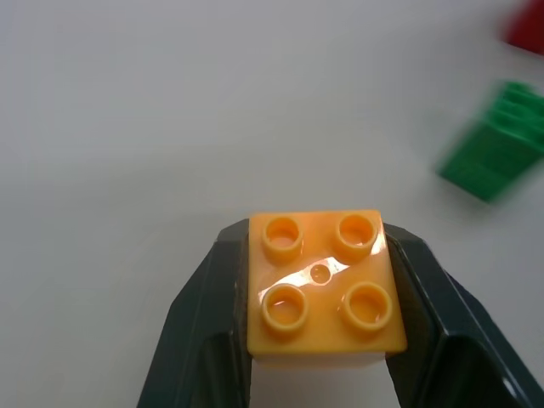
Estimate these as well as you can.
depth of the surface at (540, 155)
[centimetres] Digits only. 13.3
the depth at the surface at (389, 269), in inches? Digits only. 3.0
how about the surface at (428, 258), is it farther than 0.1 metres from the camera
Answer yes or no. no
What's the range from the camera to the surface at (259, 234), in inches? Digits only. 3.3
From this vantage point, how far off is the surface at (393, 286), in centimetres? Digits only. 7.5
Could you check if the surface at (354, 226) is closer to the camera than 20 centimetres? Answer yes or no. yes
